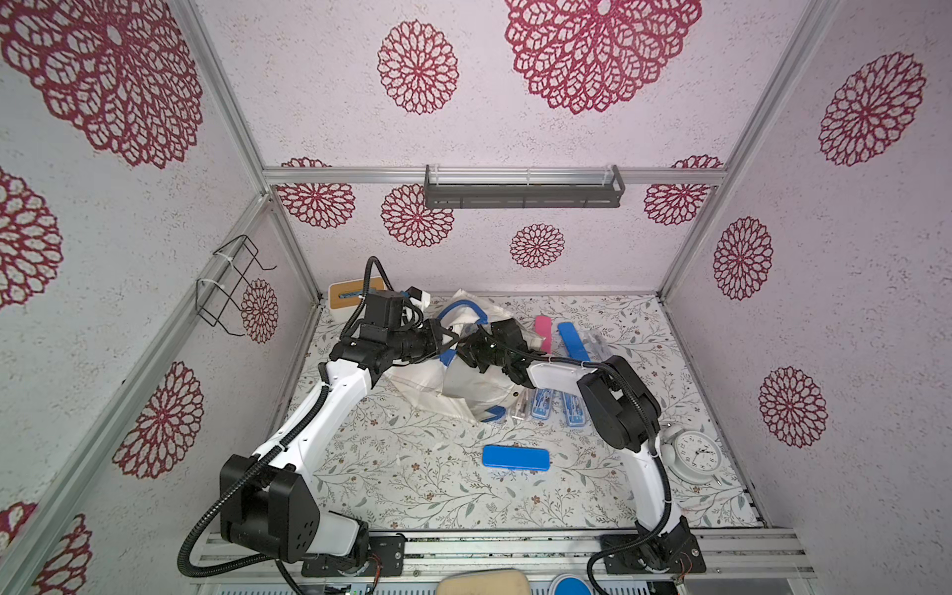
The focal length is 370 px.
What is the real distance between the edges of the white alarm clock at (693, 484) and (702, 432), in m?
0.12
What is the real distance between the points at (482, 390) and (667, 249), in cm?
74.0
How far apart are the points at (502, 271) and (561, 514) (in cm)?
73.9
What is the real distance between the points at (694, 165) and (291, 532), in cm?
114.6
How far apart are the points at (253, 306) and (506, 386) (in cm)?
68.0
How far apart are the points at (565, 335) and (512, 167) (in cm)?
50.5
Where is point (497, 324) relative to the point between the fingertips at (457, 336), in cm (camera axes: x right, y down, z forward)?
8.8, -2.9, 4.6
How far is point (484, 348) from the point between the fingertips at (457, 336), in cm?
12.0
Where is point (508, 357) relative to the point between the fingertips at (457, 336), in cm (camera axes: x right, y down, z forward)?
11.3, 4.5, 2.2
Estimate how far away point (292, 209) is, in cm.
103.6
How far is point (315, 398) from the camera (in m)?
0.50
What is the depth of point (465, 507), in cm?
82.4
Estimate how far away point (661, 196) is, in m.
1.02
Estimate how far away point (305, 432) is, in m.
0.46
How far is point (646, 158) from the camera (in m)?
0.94
